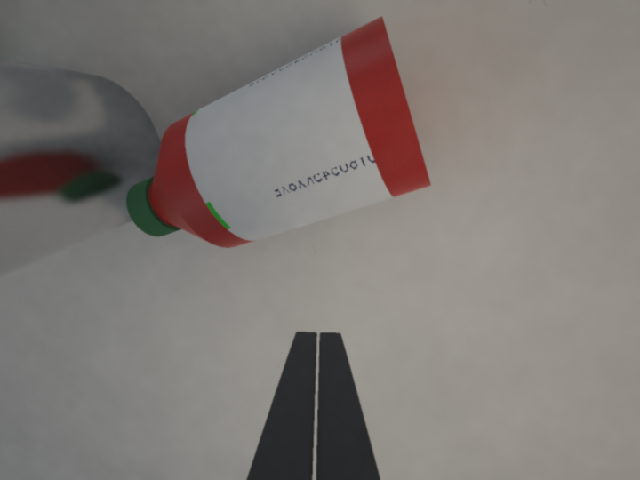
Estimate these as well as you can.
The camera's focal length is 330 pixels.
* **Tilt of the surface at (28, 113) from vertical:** 2 degrees
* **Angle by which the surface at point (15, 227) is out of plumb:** 2 degrees
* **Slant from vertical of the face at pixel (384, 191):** 35 degrees
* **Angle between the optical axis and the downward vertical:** 25 degrees
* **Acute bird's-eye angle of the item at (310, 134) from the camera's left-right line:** 22 degrees
